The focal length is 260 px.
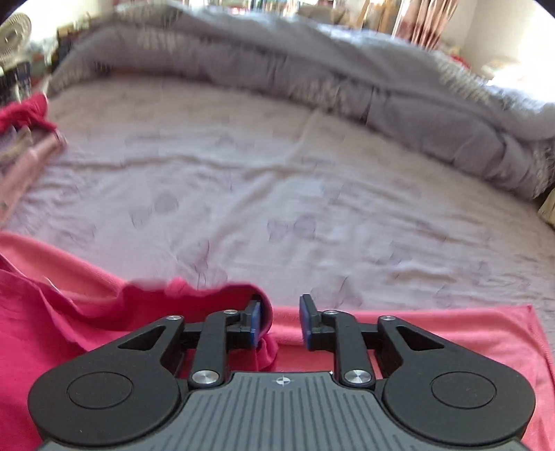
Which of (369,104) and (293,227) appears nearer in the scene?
(293,227)

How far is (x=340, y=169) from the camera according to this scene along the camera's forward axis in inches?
14.65

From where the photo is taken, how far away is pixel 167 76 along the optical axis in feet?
1.791

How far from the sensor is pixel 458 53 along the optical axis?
1149mm

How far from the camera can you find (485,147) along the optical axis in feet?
1.452

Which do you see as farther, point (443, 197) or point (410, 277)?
point (443, 197)

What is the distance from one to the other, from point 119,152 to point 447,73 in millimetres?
689

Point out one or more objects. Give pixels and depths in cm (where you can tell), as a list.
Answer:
- sheet (277,173): 33.3 cm
- crimson shirt (52,312)
- towel (486,329): 22.7 cm
- duvet (416,115): 46.0 cm

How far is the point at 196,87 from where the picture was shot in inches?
19.96

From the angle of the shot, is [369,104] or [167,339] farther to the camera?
[369,104]

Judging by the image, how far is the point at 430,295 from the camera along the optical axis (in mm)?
255

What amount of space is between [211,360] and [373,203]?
316 millimetres

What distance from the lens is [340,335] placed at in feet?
0.262

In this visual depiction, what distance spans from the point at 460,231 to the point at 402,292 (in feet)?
0.614

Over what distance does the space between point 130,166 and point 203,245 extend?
174mm

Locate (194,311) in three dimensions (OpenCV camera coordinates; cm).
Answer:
(-5.5, 4.4, 15.0)

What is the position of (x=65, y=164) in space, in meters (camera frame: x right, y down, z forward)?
(-0.331, -0.113, 0.279)

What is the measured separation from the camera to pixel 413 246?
0.298 m
